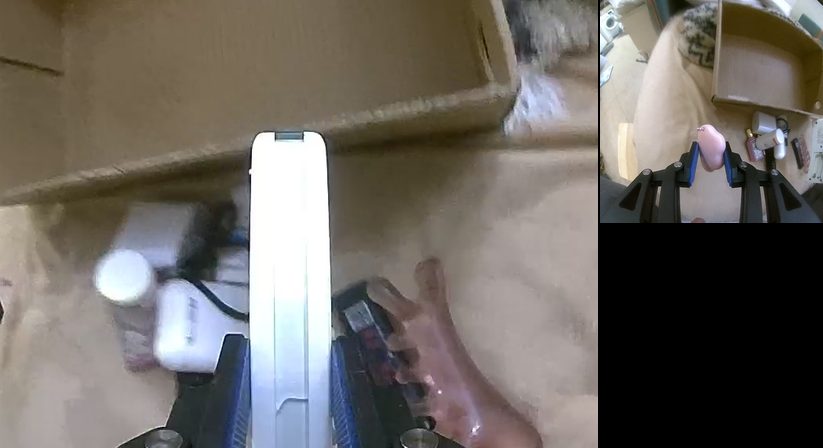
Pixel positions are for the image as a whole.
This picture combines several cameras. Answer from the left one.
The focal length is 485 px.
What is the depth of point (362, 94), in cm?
23.7
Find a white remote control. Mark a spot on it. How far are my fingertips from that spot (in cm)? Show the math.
Where the fingertips would meet: at (295, 363), depth ~ 12.9 cm
White remote control: at (290, 352), depth ~ 11.1 cm
Forward = object depth - fingertip depth = 11.1 - 12.9 = -1.8 cm
Right of the fingertips ~ -0.2 cm
Down from the fingertips ~ -0.8 cm
Straight-line distance = sqrt(forward**2 + right**2 + down**2) = sqrt((-1.8)**2 + (-0.2)**2 + (-0.8)**2) = 2.0 cm
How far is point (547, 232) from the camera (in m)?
0.190
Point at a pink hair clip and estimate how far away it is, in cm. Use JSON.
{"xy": [460, 376], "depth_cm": 18.1}
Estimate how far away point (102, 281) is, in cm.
20.9
